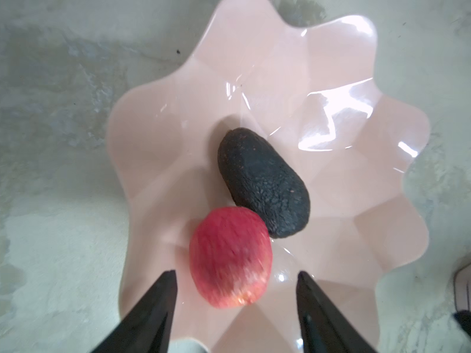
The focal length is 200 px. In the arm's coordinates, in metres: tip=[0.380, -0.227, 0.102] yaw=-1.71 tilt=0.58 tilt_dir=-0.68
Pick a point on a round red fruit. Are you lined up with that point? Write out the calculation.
Round red fruit: at (230, 256)
Spot straight below the gripper: (225, 273)
Error right in the picture ≈ 0.002 m
Error up in the picture ≈ 0.007 m
Picture right, in the arm's axes = (cos(yaw), sin(yaw)) = (cos(-1.71), sin(-1.71)) = (-0.139, -0.990)
Picture up, in the arm's axes = (-sin(yaw), cos(yaw)) = (0.990, -0.139)
Move = error right · picture right + error up · picture up = 0.002 · (-0.139, -0.990) + 0.007 · (0.990, -0.139) = (0.007, -0.003) m
New position = tip + move = (0.380, -0.227) + (0.007, -0.003) = (0.387, -0.230) m
Length of the move = √(0.007² + (-0.003)²) = 0.008 m
Lined up (within 0.02 m)? 0.008 < 0.02, so yes
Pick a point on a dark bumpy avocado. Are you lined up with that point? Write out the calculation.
Dark bumpy avocado: at (263, 183)
Spot straight below the gripper: (225, 273)
Error right in the picture ≈ 0.032 m
Error up in the picture ≈ 0.044 m
Picture right, in the arm's axes = (cos(yaw), sin(yaw)) = (cos(-1.71), sin(-1.71)) = (-0.139, -0.990)
Picture up, in the arm's axes = (-sin(yaw), cos(yaw)) = (0.990, -0.139)
Move = error right · picture right + error up · picture up = 0.032 · (-0.139, -0.990) + 0.044 · (0.990, -0.139) = (0.039, -0.038) m
New position = tip + move = (0.380, -0.227) + (0.039, -0.038) = (0.419, -0.265) m
Length of the move = √(0.039² + (-0.038)²) = 0.054 m
Lined up (within 0.02 m)? 0.054 ≥ 0.02, so no
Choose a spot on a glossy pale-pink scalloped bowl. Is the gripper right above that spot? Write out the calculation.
Glossy pale-pink scalloped bowl: at (345, 214)
Spot straight below the gripper: (225, 273)
Error right in the picture ≈ 0.147 m
Error up in the picture ≈ 0.010 m
Picture right, in the arm's axes = (cos(yaw), sin(yaw)) = (cos(-1.71), sin(-1.71)) = (-0.139, -0.990)
Picture up, in the arm's axes = (-sin(yaw), cos(yaw)) = (0.990, -0.139)
Move = error right · picture right + error up · picture up = 0.147 · (-0.139, -0.990) + 0.010 · (0.990, -0.139) = (-0.011, -0.147) m
New position = tip + move = (0.380, -0.227) + (-0.011, -0.147) = (0.369, -0.374) m
Length of the move = √((-0.011)² + (-0.147)²) = 0.147 m
Lined up (within 0.02 m)? 0.147 ≥ 0.02, so no
